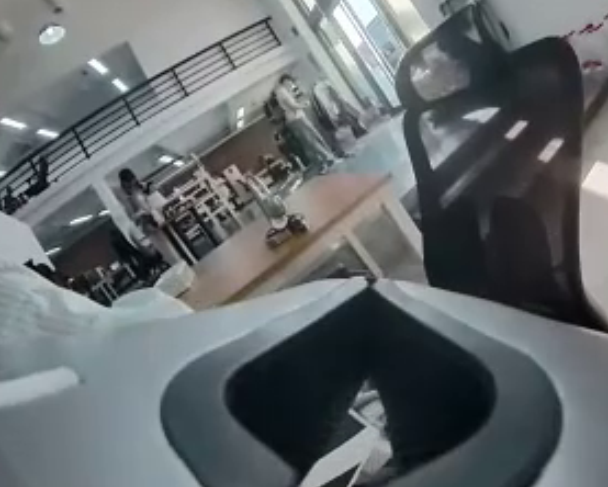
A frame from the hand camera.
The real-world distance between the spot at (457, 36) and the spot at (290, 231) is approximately 81 centimetres.
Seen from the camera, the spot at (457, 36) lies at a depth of 52 centimetres.
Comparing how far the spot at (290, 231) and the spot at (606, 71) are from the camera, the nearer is the spot at (290, 231).
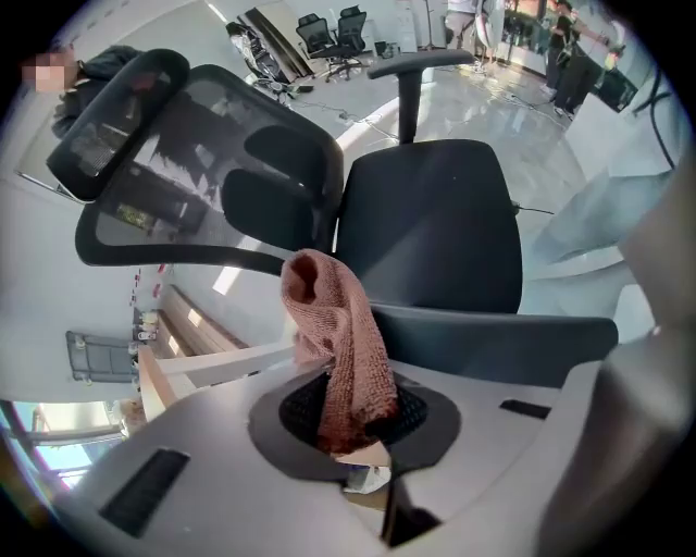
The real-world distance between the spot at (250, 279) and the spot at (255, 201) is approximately 101 centimetres.
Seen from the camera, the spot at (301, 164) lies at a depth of 35 centimetres.
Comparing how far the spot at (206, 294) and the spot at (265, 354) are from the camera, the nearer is the spot at (265, 354).
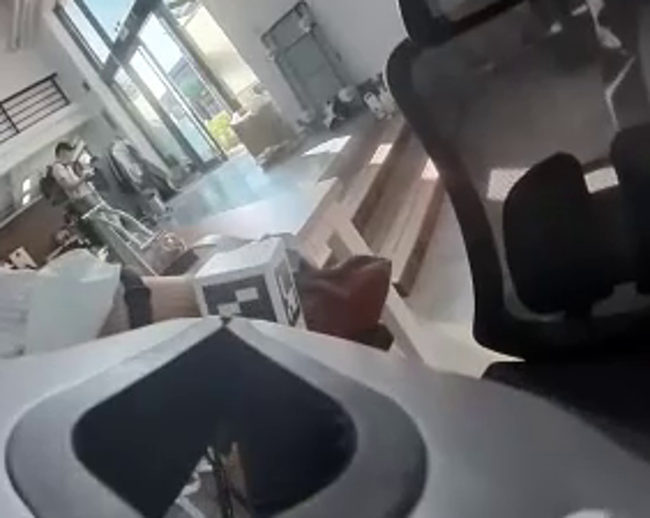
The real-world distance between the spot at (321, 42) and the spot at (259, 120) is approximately 129 centimetres.
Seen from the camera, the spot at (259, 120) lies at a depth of 370 centimetres.
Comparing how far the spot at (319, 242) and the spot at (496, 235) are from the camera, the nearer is the spot at (496, 235).
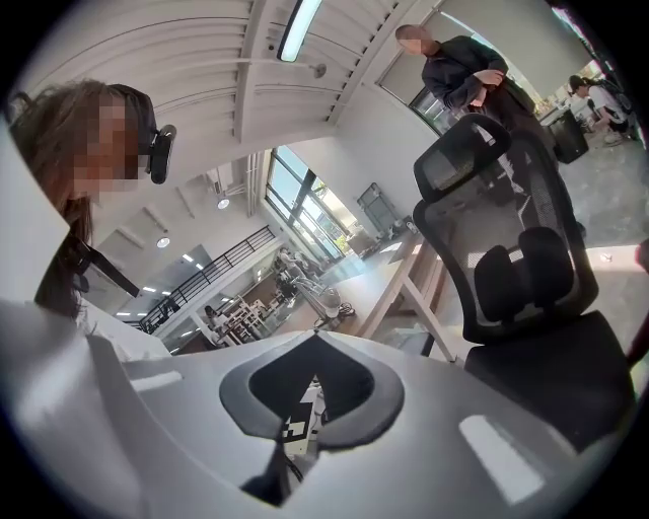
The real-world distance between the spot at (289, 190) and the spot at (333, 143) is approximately 282 centimetres.
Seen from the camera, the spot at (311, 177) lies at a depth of 427 centimetres.
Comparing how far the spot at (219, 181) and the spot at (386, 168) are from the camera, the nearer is the spot at (386, 168).
